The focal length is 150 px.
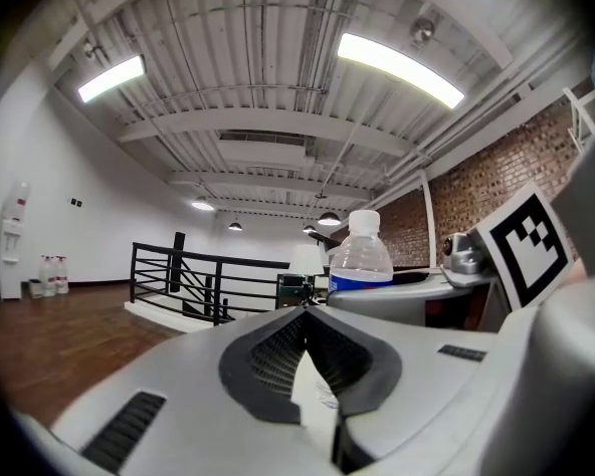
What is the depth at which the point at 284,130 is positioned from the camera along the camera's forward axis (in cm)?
168.0

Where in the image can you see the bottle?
[362,257]

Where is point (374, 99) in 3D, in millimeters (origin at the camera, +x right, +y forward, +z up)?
(927, 1297, 1644)

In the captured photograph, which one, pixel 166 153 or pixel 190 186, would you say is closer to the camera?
pixel 166 153

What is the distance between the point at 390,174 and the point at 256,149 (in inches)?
87.44

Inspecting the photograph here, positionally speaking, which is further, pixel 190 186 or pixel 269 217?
pixel 269 217

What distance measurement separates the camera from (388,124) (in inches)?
62.89

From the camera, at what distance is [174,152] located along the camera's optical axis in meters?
2.301

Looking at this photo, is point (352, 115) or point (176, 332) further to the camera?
point (352, 115)

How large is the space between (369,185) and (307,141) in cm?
199.2

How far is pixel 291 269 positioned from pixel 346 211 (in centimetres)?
457.7

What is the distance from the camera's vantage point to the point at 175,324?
4.705 ft

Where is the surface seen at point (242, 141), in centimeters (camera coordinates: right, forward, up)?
(-78.9, 187.7, 139.8)

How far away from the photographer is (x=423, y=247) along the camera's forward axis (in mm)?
1996

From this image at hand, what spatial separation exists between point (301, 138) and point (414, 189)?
212.8 cm

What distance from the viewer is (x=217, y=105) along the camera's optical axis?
4.877 ft

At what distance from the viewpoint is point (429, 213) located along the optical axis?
1.791 metres

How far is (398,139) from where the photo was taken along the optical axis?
1.754 metres
